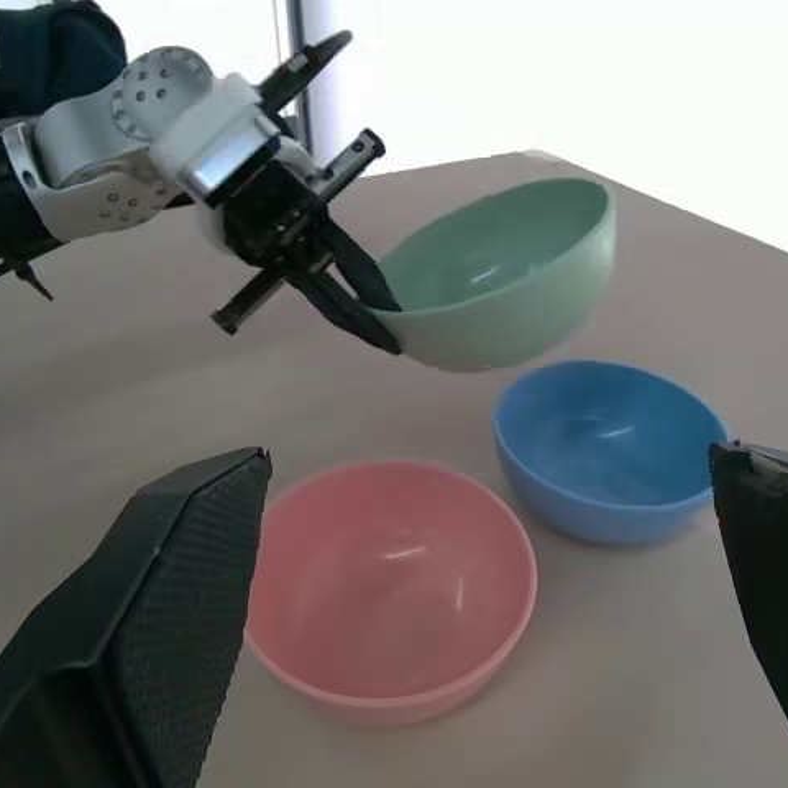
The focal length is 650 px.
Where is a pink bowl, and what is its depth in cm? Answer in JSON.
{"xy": [393, 595], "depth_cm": 32.7}
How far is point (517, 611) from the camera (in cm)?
27.5
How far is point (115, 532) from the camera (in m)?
0.069
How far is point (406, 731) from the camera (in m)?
0.274
